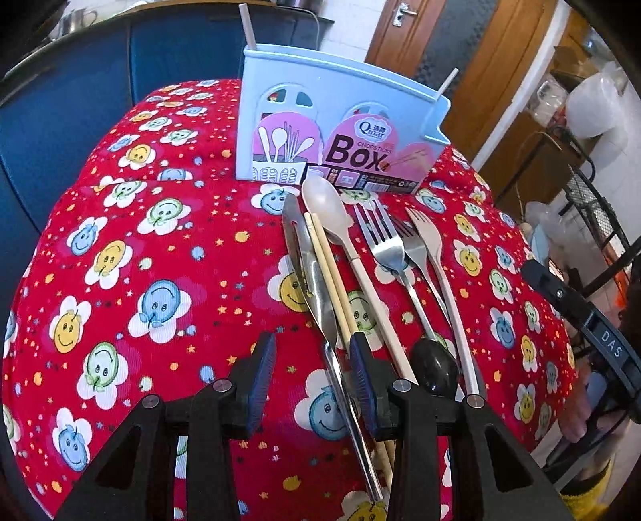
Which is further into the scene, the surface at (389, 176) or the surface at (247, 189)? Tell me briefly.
The surface at (389, 176) is further.

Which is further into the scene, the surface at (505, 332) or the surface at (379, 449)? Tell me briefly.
The surface at (505, 332) is further.

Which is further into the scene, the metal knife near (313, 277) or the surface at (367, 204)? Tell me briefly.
The surface at (367, 204) is further.

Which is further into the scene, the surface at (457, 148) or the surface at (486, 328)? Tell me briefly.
The surface at (457, 148) is further.

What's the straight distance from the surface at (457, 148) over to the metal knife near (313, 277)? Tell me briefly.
It comes to 63.1 inches.

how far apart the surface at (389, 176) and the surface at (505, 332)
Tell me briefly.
Roughly 7.0 inches.

